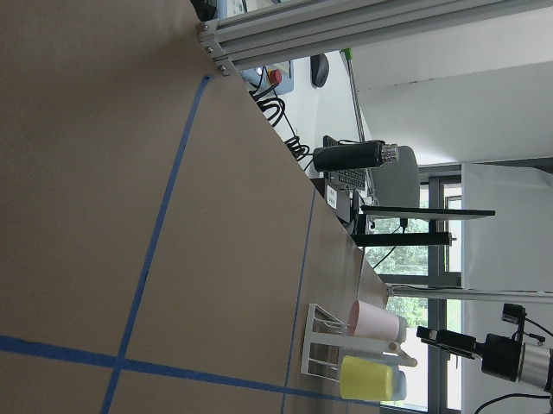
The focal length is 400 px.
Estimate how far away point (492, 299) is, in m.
1.332
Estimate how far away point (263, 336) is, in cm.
62.6
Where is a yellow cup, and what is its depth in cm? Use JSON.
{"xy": [365, 379], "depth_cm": 70.1}
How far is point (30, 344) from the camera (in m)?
0.299
